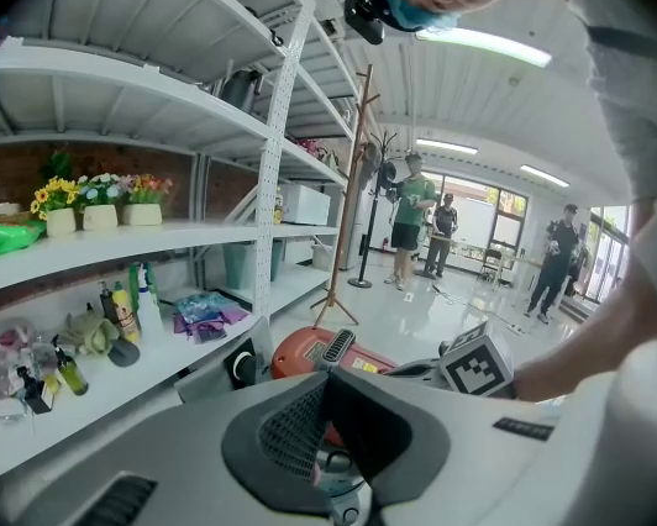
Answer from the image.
What depth does the camera see the spot at (192, 257) at?
A) 5.1 feet B) 3.4 feet

B)

From the camera, how far is the spot at (398, 147)?
A) 14.2 feet B) 28.4 feet C) 56.6 feet

A)

In this picture, how far from the camera is the spot at (388, 233)?
A) 8.6 feet B) 16.2 feet C) 58.3 feet D) 30.7 feet

B)

